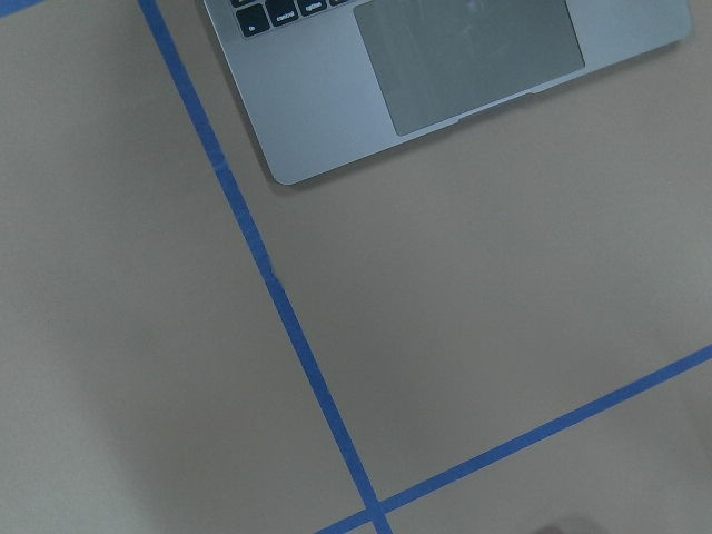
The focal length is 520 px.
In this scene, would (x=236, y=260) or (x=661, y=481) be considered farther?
(x=661, y=481)

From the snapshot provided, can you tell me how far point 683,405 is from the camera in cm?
38.5

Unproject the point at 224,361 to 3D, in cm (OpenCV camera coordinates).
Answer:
(-8.7, 6.1, 34.3)

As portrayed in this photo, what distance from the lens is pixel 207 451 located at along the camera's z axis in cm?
34.7

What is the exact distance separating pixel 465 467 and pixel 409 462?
1.62 inches

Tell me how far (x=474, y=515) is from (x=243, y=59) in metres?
0.350

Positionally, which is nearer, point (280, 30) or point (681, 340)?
point (280, 30)

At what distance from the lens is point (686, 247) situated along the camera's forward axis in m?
0.375

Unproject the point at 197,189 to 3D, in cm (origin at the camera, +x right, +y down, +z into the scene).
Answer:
(-10.1, -5.1, 33.1)

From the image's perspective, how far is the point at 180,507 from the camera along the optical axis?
0.349m

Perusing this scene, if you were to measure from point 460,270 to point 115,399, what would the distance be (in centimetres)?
24.5

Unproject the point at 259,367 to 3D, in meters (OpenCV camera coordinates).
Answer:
(-0.064, 0.066, 0.346)

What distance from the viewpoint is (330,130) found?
0.332 metres

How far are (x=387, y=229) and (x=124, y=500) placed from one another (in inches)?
9.94

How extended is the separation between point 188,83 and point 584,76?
0.263m

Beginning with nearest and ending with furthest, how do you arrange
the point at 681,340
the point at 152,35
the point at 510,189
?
the point at 152,35
the point at 510,189
the point at 681,340

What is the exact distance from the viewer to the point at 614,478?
0.384 meters

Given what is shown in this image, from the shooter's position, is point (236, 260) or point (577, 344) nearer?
point (236, 260)

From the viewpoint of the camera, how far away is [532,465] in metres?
0.375

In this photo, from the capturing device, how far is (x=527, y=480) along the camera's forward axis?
1.232 feet

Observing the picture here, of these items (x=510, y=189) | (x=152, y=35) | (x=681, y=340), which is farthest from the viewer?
(x=681, y=340)

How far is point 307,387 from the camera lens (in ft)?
1.152

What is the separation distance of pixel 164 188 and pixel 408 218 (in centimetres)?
16.0
